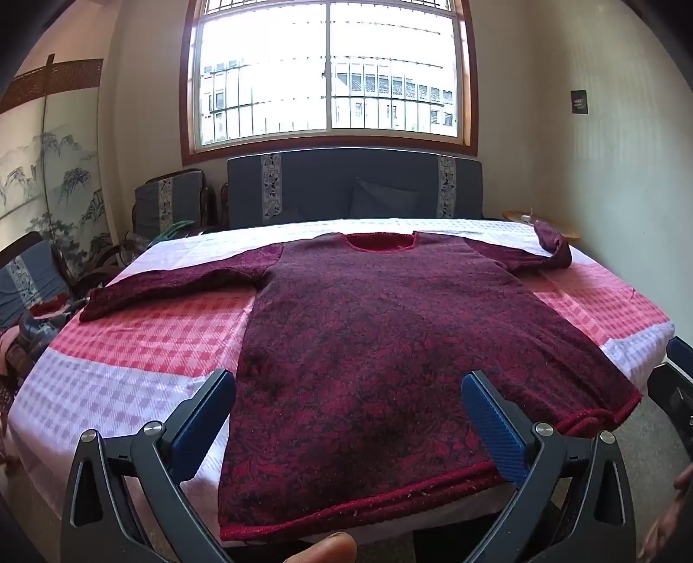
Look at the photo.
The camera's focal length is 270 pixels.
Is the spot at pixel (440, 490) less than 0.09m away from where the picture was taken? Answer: no
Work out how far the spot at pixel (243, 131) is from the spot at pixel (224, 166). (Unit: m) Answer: around 0.36m
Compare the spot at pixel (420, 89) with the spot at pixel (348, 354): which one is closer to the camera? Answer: the spot at pixel (348, 354)
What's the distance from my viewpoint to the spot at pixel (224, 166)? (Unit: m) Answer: around 1.45m
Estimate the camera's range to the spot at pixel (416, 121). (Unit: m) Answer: around 1.60m
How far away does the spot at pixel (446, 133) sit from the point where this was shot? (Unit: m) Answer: around 1.63m
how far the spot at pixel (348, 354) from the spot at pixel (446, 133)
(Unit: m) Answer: around 1.99m
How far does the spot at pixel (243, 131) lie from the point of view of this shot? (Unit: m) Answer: around 1.55m
